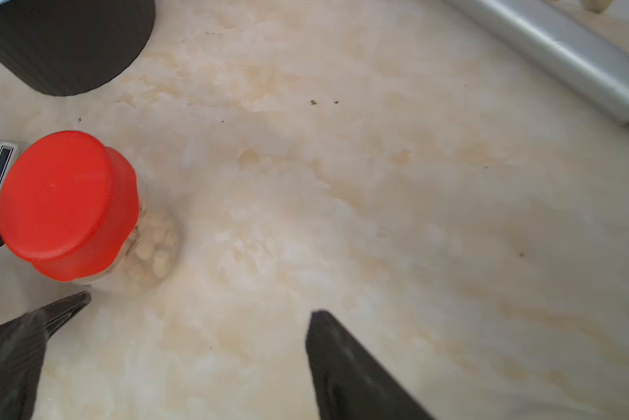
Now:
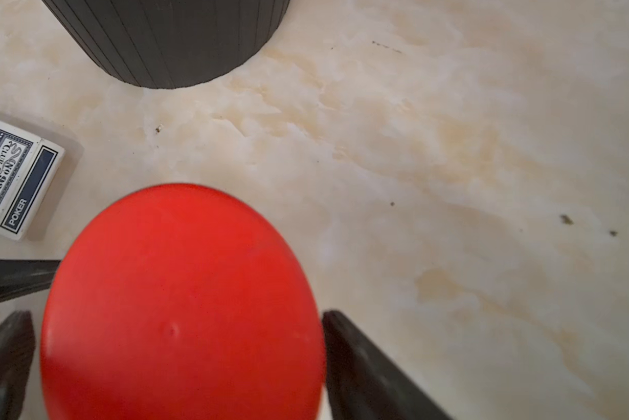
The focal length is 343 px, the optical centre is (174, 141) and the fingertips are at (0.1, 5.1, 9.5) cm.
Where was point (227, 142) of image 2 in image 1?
[124, 114]
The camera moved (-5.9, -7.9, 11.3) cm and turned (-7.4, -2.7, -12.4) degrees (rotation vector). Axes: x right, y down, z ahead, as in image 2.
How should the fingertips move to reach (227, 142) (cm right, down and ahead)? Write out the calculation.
Match in image 1: (124, 114)
Lens distortion: small
Without the rotation = (124, 114) rotated by (7.4, 2.7, 12.4) degrees = (151, 61)
Parallax in y = 61 − 142 = -81 px
Pixels from centre = 61 − 141 = -80 px
Depth = (focal length × move down − pixels from centre × move ahead) / parallax = (343 × (-7.9) − (-80) × 11.3) / (-81) = (-2709.7 − (-904)) / (-81) = -1805.7 / (-81) = 22.3 cm
Right of the camera = (x − centre x) × depth / focal length = (227 − 174) × 22.3 / 343 = 3.4 cm
Down from the camera = (y − centre y) × depth / focal length = (142 − 141) × 22.3 / 343 = 0.1 cm
Offset = (right, down, depth) − fingertips = (3.4, 0.1, 22.3) − (0.1, 5.1, 9.5) = (3.3, -5.0, 12.8) cm
Would closing now pinch that exact spot? no
